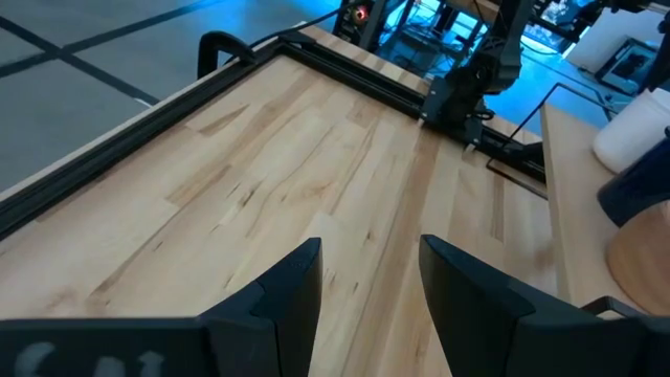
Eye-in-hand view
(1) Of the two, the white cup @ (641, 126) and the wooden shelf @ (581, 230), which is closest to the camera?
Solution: The nearer one is the wooden shelf.
